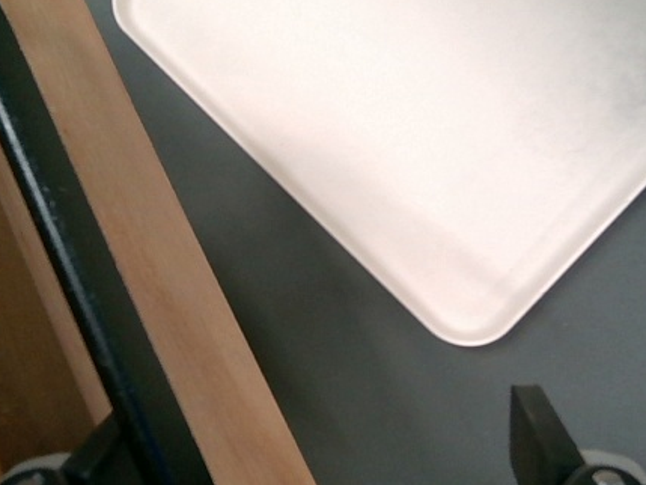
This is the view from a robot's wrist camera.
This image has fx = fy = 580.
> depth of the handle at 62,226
Roughly 12 cm from the viewpoint.
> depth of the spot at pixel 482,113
Roughly 36 cm from the viewpoint.
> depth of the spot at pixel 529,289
Roughly 36 cm from the viewpoint.
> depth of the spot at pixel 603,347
Roughly 35 cm from the viewpoint.
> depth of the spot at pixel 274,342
Roughly 43 cm from the viewpoint.
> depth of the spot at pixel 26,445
Roughly 15 cm from the viewpoint.
